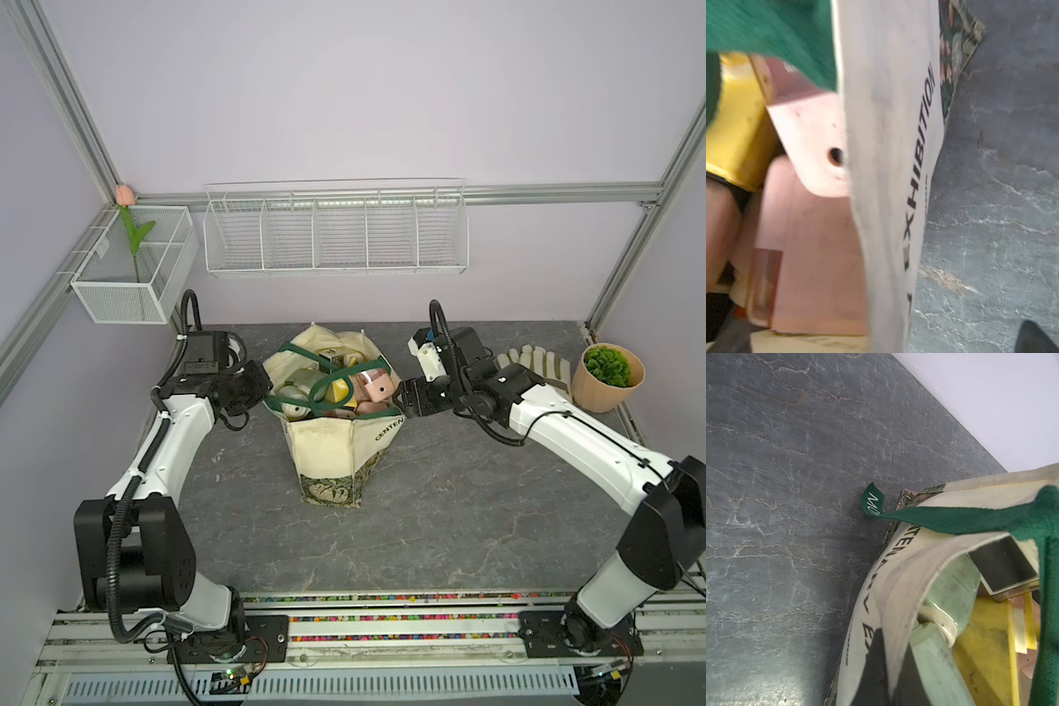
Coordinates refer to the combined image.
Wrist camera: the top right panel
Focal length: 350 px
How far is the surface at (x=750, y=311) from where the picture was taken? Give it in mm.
Approx. 160 mm
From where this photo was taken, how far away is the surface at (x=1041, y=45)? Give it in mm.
Approx. 286 mm
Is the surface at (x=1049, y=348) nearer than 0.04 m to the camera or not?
No
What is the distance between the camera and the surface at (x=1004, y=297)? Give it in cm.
Approx. 26.9 cm
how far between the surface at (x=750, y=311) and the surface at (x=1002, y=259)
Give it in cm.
Approx. 18.7 cm
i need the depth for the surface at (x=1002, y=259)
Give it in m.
Approx. 0.273 m
